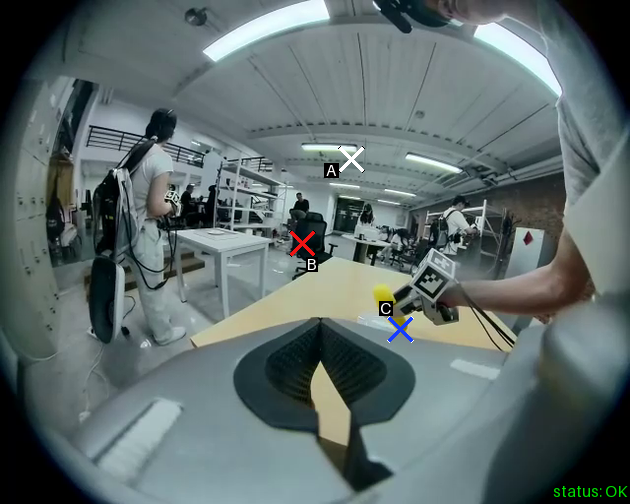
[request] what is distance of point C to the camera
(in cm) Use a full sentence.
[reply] In this image, the depth of point C is roughly 33cm.
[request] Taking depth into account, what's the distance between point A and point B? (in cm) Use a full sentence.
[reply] The distance separating point A and point B is roughly 312cm.
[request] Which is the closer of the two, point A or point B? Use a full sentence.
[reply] Of the two, point A and point B, the one nearest the camera is point B.
